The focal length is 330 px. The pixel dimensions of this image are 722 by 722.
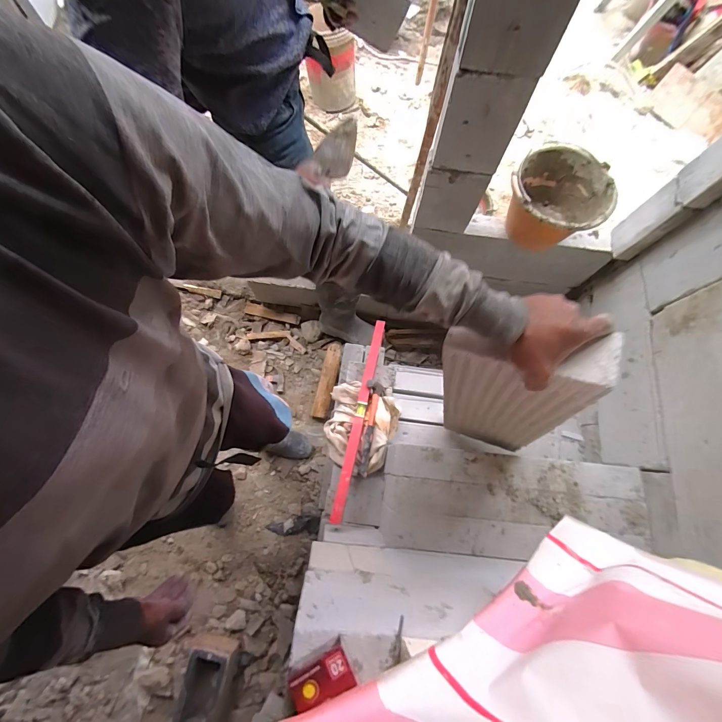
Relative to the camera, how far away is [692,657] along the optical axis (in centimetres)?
19.3

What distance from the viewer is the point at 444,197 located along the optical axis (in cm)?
82.5

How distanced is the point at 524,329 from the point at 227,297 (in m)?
1.469

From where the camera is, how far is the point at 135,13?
16.66 inches

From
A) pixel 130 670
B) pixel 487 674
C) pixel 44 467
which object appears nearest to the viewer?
pixel 44 467

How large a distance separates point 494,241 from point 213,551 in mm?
1475

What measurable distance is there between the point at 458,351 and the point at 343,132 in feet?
1.985

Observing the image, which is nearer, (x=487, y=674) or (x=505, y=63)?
(x=487, y=674)

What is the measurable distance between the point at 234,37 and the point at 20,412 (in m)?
0.740

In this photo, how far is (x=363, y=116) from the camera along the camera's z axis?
2.028 m

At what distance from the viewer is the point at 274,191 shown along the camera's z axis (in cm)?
27.3

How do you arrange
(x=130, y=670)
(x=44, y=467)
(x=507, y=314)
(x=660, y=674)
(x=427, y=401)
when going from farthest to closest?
(x=130, y=670), (x=427, y=401), (x=507, y=314), (x=660, y=674), (x=44, y=467)

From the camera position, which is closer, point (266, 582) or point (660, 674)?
point (660, 674)

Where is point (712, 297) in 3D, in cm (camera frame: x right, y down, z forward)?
(74.0, -13.5, 68.8)

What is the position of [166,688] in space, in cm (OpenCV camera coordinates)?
(-66.1, 111.4, 111.2)

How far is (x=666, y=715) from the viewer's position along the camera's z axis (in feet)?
0.616

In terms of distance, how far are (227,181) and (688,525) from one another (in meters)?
0.985

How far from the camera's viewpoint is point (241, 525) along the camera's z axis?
4.186 ft

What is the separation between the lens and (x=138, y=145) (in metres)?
0.171

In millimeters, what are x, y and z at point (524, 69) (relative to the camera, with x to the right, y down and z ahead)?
(273, -487, 545)

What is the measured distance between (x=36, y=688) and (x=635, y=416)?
2046mm

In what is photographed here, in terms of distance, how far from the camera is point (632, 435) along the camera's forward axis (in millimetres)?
842

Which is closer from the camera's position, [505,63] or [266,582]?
[505,63]
